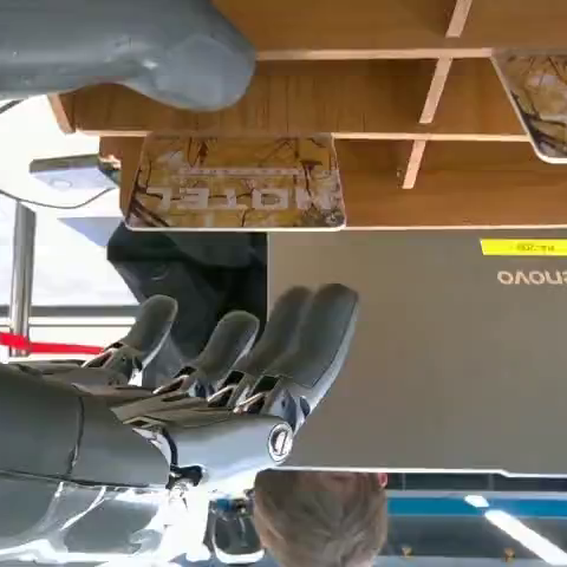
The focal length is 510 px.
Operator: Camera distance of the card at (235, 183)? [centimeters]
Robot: That's 13.6 centimeters.
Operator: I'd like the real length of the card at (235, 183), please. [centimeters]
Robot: Best guess, 5.5 centimeters.
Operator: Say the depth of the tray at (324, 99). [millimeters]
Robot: Close to 151 millimeters.
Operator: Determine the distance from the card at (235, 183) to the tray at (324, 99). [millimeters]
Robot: Just about 41 millimeters.
